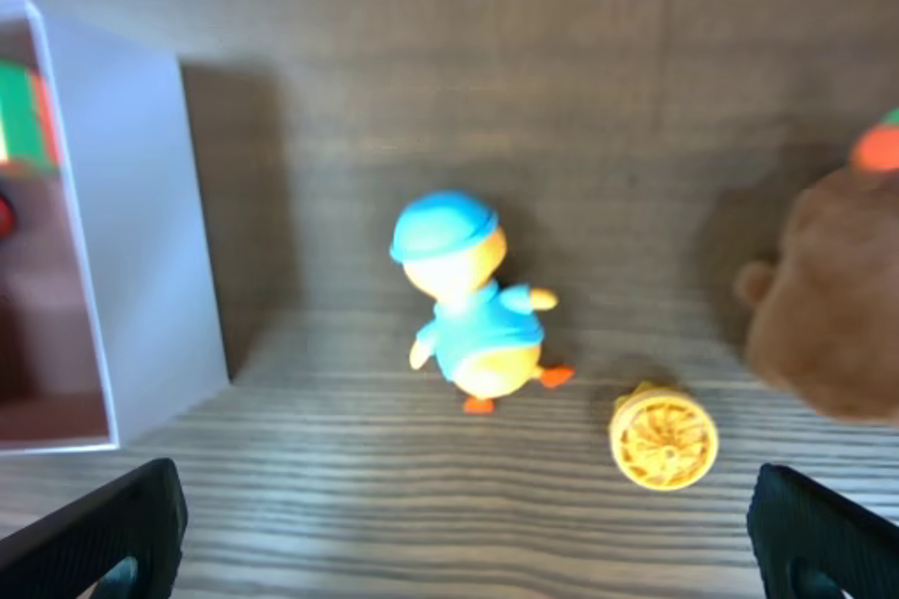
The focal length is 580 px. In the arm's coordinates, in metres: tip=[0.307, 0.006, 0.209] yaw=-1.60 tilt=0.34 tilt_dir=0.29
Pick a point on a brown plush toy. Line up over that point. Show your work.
Brown plush toy: at (875, 341)
Where the gripper would land: (515, 310)
Error right in the picture ≈ 0.135 m
Error up in the picture ≈ 0.001 m
Picture right, in the arm's axes = (cos(yaw), sin(yaw)) = (cos(-1.60), sin(-1.60)) = (-0.029, -1.000)
Picture up, in the arm's axes = (-sin(yaw), cos(yaw)) = (1.000, -0.029)
Move = error right × picture right + error up × picture up = 0.135 × (-0.029, -1.000) + 0.001 × (1.000, -0.029) = (-0.003, -0.135) m
New position = tip + move = (0.307, 0.006) + (-0.003, -0.135) = (0.304, -0.129) m
Distance to move = √((-0.003)² + (-0.135)²) = 0.135 m
Lined up before moving (within 0.02 m)? 0.135 ≥ 0.02, so no
